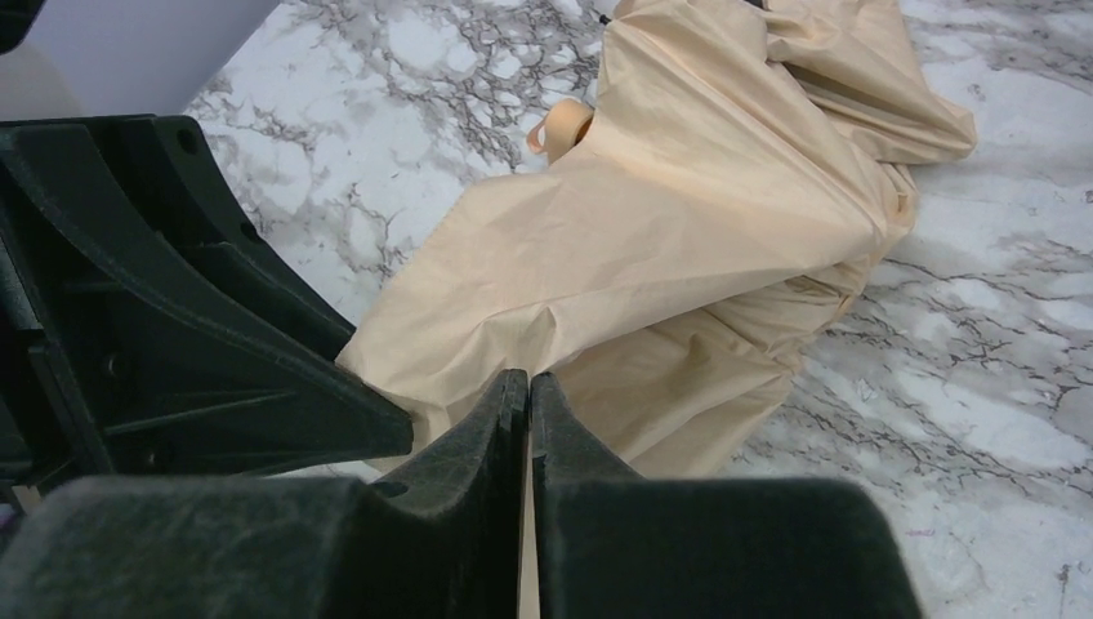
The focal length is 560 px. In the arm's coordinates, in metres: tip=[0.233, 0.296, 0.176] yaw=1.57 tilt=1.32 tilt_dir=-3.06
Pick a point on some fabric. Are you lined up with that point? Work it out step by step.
Fabric: at (643, 270)
Where the gripper would land if lowered vertically: (634, 473)
Gap right in the image ≈ 0.030 m
Gap up in the image ≈ 0.041 m
Image right, in the arm's axes = (cos(yaw), sin(yaw)) = (cos(1.57), sin(1.57)) = (0.001, 1.000)
Image up, in the arm's axes = (-sin(yaw), cos(yaw)) = (-1.000, 0.001)
Move = gap right * image right + gap up * image up = 0.030 * (0.001, 1.000) + 0.041 * (-1.000, 0.001) = (-0.041, 0.030) m
Target = tip + move = (0.233, 0.296) + (-0.041, 0.030) = (0.192, 0.326) m
Length of the move = sqrt((-0.041)^2 + 0.030^2) = 0.051 m
Lined up (within 0.02 m)? 0.051 >= 0.02, so no
